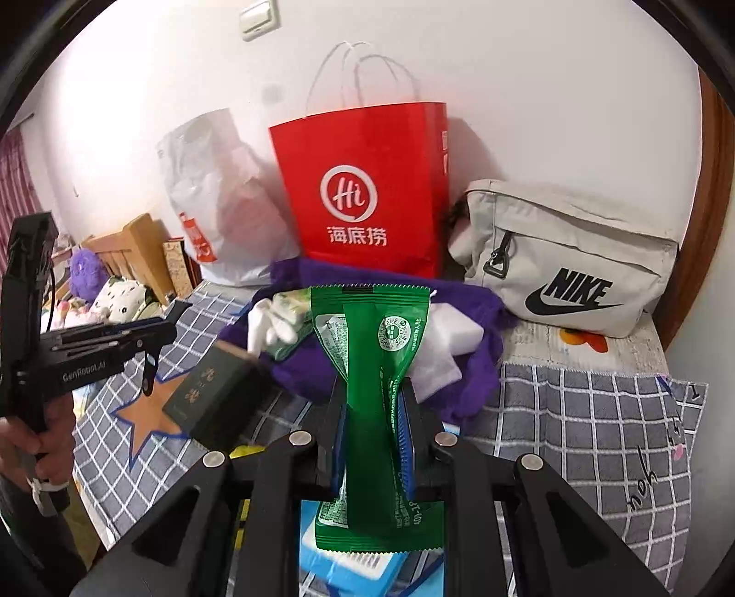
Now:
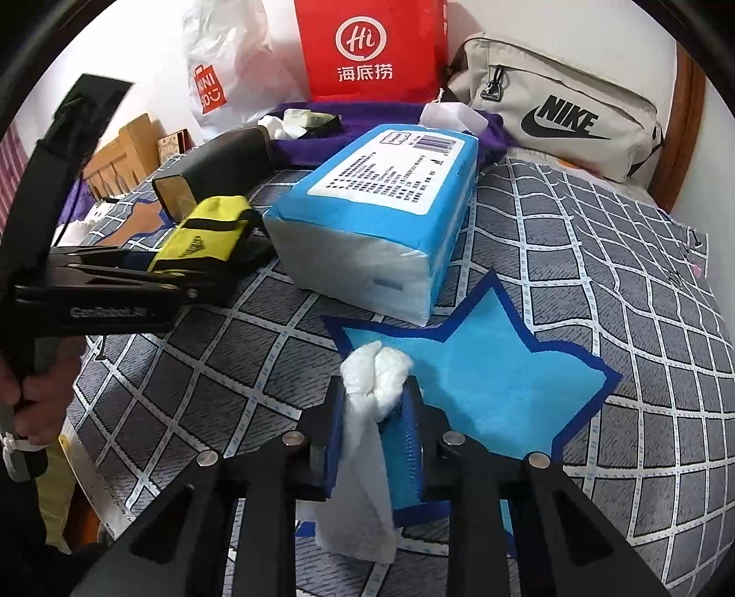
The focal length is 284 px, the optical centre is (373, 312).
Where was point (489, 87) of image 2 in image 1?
[494, 257]
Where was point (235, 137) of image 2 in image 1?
[227, 373]
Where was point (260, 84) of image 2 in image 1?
[248, 241]
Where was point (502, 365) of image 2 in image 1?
out of view
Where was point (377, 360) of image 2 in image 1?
out of view
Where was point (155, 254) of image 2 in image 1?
hidden
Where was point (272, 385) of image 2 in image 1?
out of view
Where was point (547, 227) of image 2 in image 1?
hidden
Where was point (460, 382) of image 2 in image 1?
out of view
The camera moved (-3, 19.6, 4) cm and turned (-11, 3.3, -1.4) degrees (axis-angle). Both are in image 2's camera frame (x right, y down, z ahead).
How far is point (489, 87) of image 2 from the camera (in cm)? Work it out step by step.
Match in image 1: (494, 257)
Lens distortion: too large to triangulate
Depth by eye ≈ 29.0 cm
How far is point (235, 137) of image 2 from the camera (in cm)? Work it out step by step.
Match in image 1: (227, 373)
Lens distortion: too large to triangulate
Depth by eye ≈ 23.1 cm
